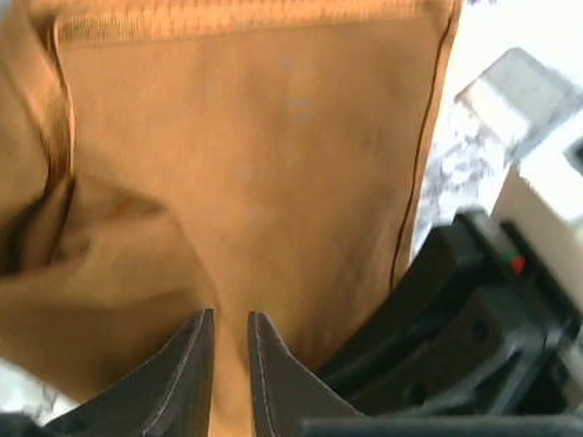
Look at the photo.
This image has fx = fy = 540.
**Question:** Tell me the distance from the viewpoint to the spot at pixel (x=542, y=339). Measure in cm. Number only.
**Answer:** 15.8

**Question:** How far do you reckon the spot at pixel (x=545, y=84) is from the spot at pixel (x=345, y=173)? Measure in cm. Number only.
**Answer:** 8.7

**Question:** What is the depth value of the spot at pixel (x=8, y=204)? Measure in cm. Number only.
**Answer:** 11.8

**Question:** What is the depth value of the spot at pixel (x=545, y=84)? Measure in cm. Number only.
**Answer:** 14.6

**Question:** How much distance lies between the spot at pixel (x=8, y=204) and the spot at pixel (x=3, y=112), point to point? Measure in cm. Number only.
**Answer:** 2.1

